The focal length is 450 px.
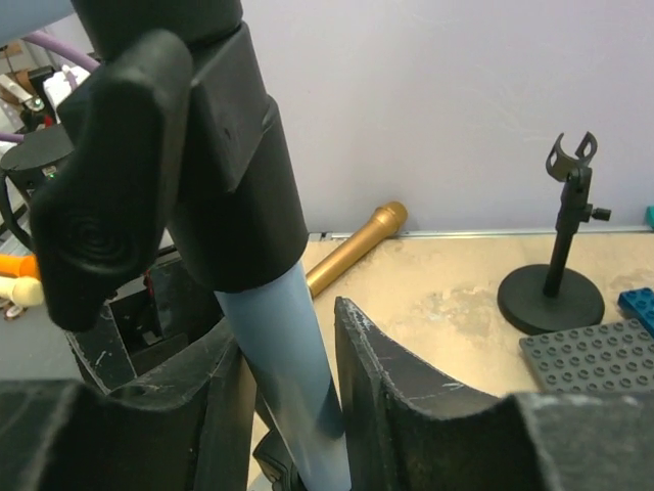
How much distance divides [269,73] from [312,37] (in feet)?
0.256

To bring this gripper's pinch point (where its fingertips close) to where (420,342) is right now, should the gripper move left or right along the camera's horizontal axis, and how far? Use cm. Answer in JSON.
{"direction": "right", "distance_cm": 12.3}

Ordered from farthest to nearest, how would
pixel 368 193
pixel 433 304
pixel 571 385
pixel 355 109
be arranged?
1. pixel 368 193
2. pixel 355 109
3. pixel 433 304
4. pixel 571 385

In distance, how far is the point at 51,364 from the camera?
1.947ft

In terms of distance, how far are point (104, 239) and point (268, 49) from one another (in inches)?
23.38

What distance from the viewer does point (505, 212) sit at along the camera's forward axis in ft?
2.293

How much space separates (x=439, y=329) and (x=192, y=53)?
52.4 centimetres

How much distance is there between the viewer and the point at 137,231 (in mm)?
64

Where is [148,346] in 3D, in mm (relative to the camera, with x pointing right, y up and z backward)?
(-102, -58, -247)

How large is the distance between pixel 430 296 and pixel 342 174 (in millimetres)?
237

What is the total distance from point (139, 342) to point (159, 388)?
194 millimetres

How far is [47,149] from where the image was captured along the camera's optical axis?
0.812ft

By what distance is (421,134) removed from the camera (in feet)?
2.107

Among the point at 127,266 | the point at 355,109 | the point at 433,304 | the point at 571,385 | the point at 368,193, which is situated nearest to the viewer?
the point at 127,266

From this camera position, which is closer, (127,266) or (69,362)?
(127,266)

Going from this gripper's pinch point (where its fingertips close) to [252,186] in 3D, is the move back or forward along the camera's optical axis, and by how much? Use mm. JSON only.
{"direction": "back", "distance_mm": 67}

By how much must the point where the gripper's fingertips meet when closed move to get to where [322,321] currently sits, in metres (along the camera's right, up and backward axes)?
(0.004, -0.073, -0.441)

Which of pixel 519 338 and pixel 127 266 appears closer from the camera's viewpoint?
pixel 127 266

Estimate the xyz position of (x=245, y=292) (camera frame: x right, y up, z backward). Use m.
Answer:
(-0.017, -0.010, -0.093)

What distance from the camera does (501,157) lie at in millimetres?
645

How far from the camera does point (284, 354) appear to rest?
4.06 inches

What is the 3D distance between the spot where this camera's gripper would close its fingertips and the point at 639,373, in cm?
44.8

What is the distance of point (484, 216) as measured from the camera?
70.8 centimetres

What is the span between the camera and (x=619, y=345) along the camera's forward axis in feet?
1.558

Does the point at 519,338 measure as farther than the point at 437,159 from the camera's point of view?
No

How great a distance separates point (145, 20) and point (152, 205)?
0.089ft

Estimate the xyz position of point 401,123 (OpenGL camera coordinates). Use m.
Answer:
(0.104, 0.173, -0.637)
